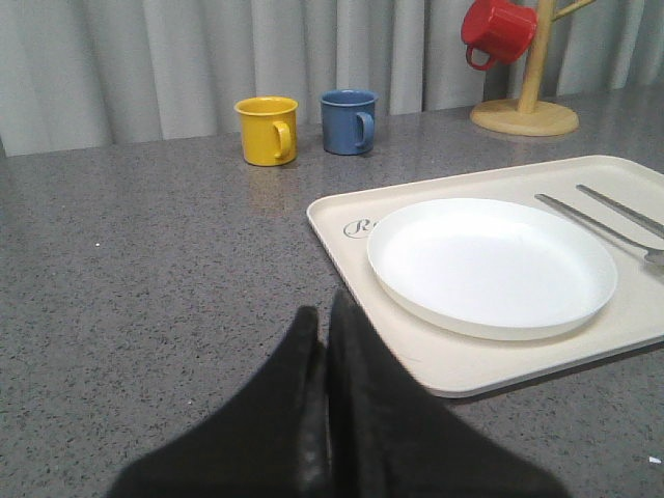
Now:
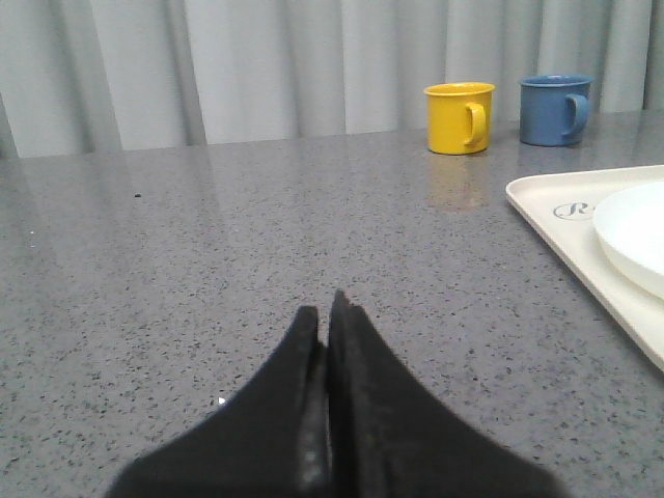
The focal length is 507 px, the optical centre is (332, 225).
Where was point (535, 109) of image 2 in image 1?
[333, 123]
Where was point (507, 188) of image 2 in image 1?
[308, 210]
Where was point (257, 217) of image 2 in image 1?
[75, 254]
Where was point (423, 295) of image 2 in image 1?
[237, 328]
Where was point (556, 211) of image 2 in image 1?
[345, 229]
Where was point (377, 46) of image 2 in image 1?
[186, 55]
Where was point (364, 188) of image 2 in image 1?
[184, 210]
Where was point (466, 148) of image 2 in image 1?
[277, 161]
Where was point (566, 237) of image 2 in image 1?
[351, 256]
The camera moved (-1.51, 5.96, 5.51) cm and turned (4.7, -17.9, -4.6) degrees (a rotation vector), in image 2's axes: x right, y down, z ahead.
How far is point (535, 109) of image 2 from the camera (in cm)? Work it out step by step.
Match in image 1: (333, 123)
Lens distortion: small
Corrected for the turn = (333, 123) rotated by (-4.7, 17.9, 4.6) degrees = (503, 169)
Shift in y = 169 - 109 = 60 px
Pixels from centre = 169 - 225 = -56 px
Depth = (focal length * move down - pixels from centre * move ahead) / shift = (507 * 5.96 - (-56) * 5.51) / 60 = (3021.72 - (-308.56)) / 60 = 3330.28 / 60 = 55.5 cm
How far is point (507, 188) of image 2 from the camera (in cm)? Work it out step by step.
Match in image 1: (308, 210)
Lens distortion: small
Corrected for the turn = (308, 210) rotated by (-4.7, 17.9, 4.6) degrees = (469, 257)
Shift in y = 257 - 188 = 69 px
Pixels from centre = 257 - 225 = 32 px
Depth = (focal length * move down - pixels from centre * move ahead) / shift = (507 * 5.96 - 32 * 5.51) / 69 = (3021.72 - 176.32) / 69 = 2845.4 / 69 = 41.2 cm
